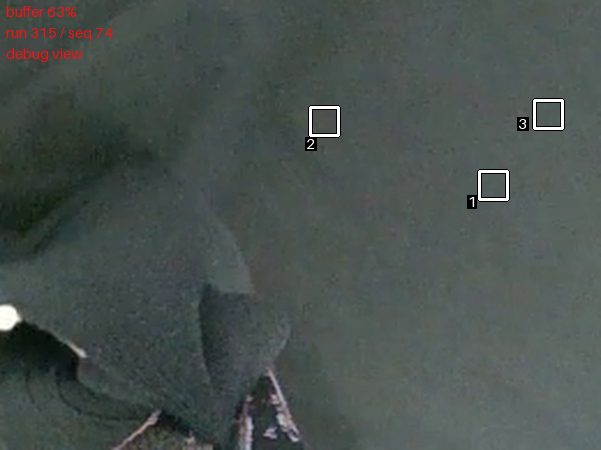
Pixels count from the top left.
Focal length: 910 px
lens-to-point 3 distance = 33.0 cm.
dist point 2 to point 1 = 7.3 cm.
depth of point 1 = 33.8 cm.
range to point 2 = 30.7 cm.
